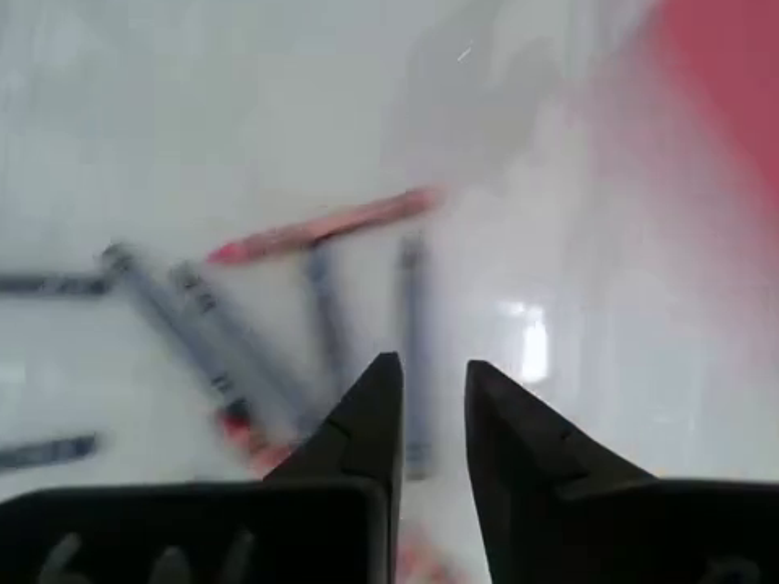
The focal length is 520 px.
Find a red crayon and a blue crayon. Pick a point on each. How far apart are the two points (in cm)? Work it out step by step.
Red crayon: at (288, 237), depth: about 22.4 cm
Blue crayon: at (414, 250), depth: about 22.7 cm
Gap across the image: about 5.5 cm
Depth gap = 22.7 - 22.4 = 0.3 cm
Distance = sqrt(gap across the image^2 + depth gap^2) = sqrt(5.5^2 + 0.3^2) = 5.5 cm
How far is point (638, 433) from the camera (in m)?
0.225
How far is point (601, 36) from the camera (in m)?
0.245
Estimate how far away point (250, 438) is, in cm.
21.1
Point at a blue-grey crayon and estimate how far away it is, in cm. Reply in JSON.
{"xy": [7, 459], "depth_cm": 21.4}
